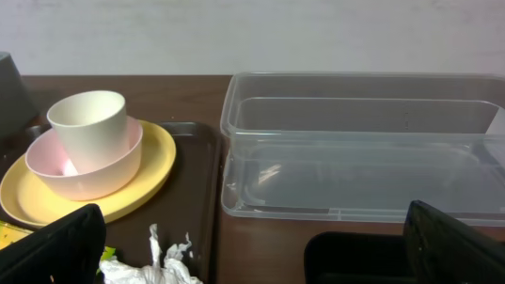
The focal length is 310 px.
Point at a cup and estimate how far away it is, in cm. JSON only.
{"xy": [72, 116], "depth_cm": 32.3}
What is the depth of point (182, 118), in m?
0.471
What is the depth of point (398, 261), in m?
0.242
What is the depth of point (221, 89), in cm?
55.5
